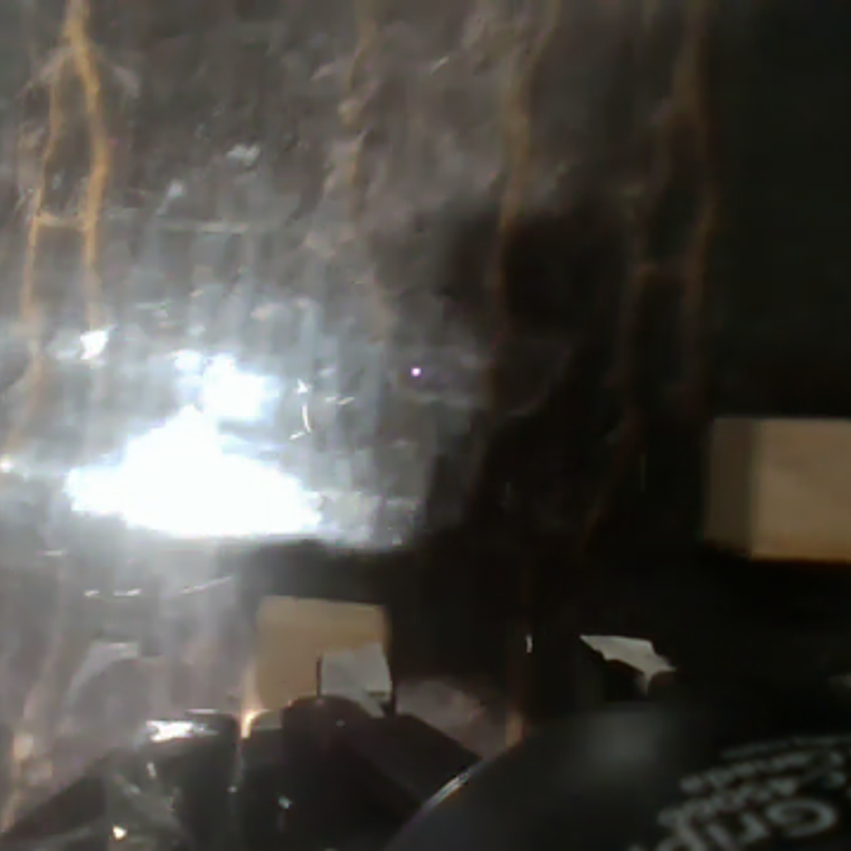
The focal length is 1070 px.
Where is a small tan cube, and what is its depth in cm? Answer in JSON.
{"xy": [802, 495], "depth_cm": 23.2}
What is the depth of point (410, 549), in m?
0.266
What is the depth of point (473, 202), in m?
0.260
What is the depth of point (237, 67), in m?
0.259
